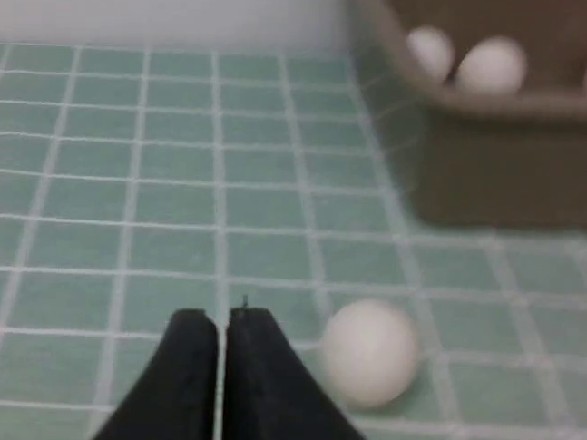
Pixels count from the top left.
Q1. What gripper opening do I need for the white ball @ [368, 337] (mm)? Leave out the unit.
A1. 36

